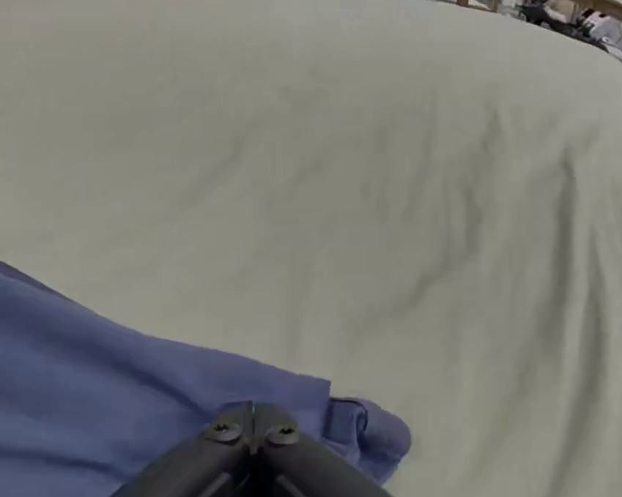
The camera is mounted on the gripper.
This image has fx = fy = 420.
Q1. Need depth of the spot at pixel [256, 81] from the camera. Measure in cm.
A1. 31.9 centimetres

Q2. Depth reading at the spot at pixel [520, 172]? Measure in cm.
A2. 26.0 centimetres

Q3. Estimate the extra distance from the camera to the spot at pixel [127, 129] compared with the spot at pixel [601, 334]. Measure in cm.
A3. 8.1 centimetres

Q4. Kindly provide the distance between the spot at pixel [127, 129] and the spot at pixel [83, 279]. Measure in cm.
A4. 13.0 centimetres

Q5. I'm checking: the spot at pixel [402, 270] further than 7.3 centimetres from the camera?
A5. Yep

